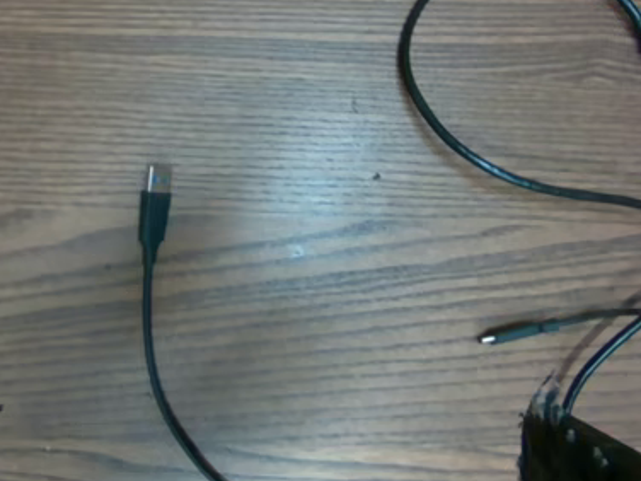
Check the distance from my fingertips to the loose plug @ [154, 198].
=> 8.1 inches
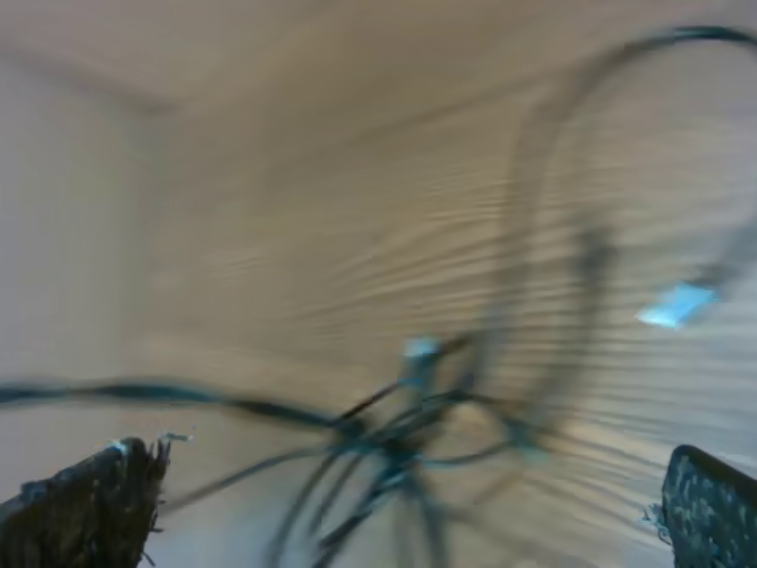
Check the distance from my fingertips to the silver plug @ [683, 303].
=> 8.0 inches
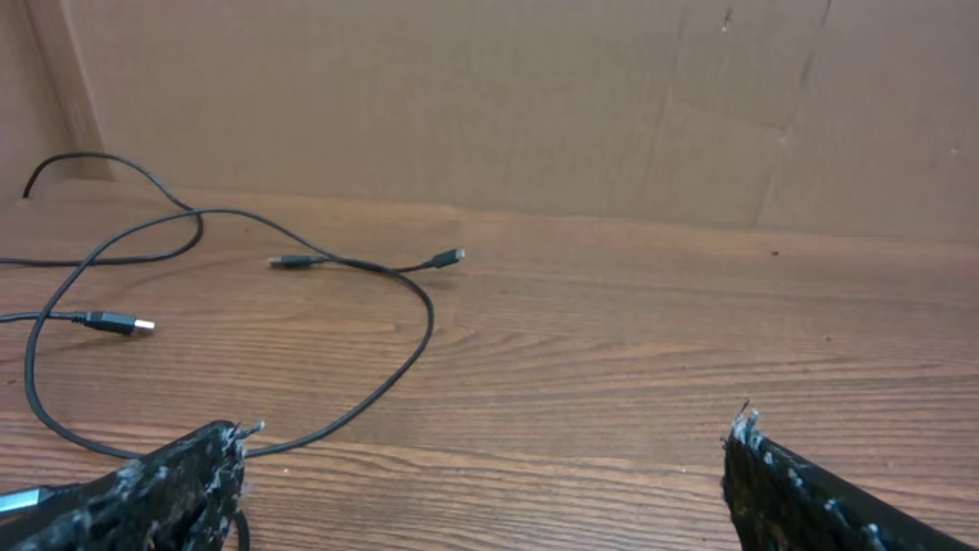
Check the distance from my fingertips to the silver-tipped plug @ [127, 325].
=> 14.6 inches
